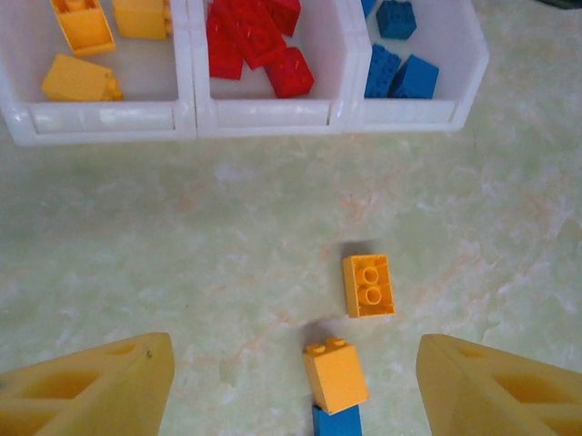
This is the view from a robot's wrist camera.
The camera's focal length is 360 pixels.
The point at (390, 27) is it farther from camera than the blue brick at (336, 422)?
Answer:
Yes.
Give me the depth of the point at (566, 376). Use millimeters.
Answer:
Around 68 mm.
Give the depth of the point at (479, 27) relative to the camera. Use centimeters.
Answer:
Around 30.3 cm.
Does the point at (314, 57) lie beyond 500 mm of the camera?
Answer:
No.
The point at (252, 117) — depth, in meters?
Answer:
Around 0.275 m.
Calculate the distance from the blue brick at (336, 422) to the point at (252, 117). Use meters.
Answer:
Around 0.233 m.
